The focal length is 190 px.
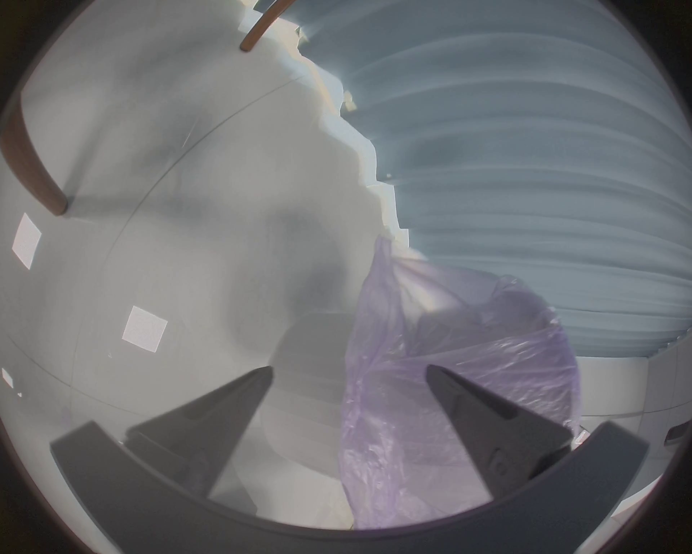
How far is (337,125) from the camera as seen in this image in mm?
439

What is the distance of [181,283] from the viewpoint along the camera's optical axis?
220mm

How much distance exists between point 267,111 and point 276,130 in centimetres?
4.5

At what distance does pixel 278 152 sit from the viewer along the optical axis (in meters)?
0.32

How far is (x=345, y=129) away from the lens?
0.47m

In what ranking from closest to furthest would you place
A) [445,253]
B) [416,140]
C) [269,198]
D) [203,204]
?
[203,204] → [269,198] → [416,140] → [445,253]

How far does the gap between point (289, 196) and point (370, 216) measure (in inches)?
12.76

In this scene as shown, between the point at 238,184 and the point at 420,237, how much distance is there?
0.72m

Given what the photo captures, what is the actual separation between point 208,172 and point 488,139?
626 millimetres

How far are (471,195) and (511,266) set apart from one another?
416 millimetres

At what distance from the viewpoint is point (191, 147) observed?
0.20 meters

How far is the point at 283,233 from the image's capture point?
0.36 metres

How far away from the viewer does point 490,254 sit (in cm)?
62.0

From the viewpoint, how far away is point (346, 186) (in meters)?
0.50

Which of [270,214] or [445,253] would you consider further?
[445,253]

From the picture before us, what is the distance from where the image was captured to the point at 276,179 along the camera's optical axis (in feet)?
1.08

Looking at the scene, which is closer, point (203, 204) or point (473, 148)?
point (203, 204)

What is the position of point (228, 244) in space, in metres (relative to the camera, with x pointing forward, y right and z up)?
(0.274, -0.191, 0.054)

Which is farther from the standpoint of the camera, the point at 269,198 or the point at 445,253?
the point at 445,253

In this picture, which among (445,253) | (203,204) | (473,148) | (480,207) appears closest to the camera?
(203,204)

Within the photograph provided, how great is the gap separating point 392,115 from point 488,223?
442 mm

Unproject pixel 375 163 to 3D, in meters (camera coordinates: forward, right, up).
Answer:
(0.564, 0.097, 0.379)

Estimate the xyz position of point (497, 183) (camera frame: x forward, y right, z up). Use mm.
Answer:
(448, 473, 294)
